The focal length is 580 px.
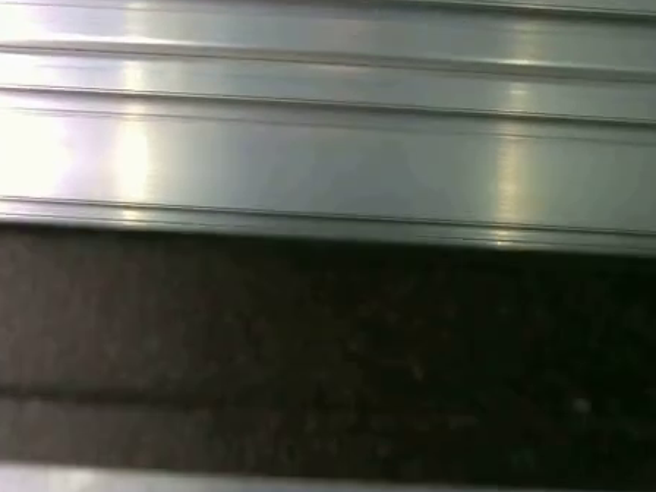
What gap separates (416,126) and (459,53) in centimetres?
2.9

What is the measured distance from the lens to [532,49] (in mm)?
207

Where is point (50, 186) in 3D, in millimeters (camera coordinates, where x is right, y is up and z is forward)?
(-103, 22, 206)

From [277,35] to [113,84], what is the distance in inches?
2.38

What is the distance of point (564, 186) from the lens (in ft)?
0.713

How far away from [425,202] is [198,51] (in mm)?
98

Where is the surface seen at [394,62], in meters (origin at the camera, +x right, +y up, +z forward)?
(0.023, 0.065, 0.203)

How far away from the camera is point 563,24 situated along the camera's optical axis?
20.6 cm

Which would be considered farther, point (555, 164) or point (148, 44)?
point (555, 164)

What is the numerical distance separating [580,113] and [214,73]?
13.1 cm

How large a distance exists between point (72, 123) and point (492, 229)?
159mm

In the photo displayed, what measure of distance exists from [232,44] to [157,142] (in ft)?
0.146

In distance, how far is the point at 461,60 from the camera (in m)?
0.205

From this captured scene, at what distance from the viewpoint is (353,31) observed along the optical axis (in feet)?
0.661

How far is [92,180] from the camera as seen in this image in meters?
0.207

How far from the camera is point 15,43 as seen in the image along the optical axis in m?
0.195

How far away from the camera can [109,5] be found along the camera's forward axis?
0.642ft

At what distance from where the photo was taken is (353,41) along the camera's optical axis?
0.662 feet

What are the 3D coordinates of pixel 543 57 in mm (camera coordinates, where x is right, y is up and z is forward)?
(76, 67, 207)
